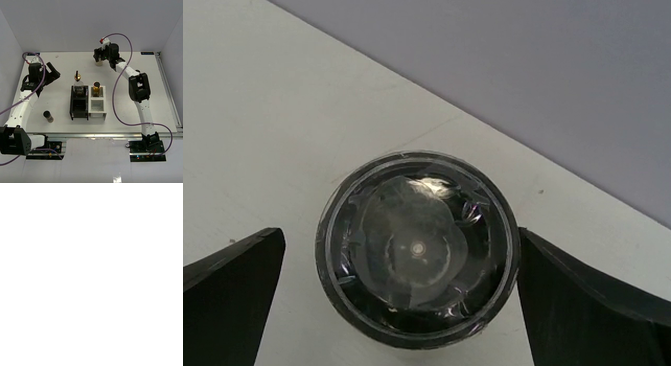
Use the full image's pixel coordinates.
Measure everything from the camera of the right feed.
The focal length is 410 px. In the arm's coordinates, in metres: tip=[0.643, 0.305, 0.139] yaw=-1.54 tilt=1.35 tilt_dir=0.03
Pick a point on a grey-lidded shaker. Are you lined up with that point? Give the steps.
Grey-lidded shaker: at (414, 252)
Going straight down, the gripper lands at: (397, 240)
Error right in the picture: about 0.006 m
Error up in the picture: about -0.012 m
Picture right, in the arm's axes = (cos(yaw), sin(yaw)) = (cos(-1.54), sin(-1.54)) = (0.031, -1.000)
Picture up, in the arm's axes = (-sin(yaw), cos(yaw)) = (1.000, 0.031)
Move = error right * picture right + error up * picture up = 0.006 * (0.031, -1.000) + (-0.012) * (1.000, 0.031) = (-0.012, -0.006) m
Target = tip + move = (0.643, 0.305) + (-0.012, -0.006) = (0.631, 0.299) m
Distance to move = sqrt((-0.012)^2 + (-0.006)^2) = 0.013 m
Lined up (within 0.02 m)? 0.013 < 0.02, so yes
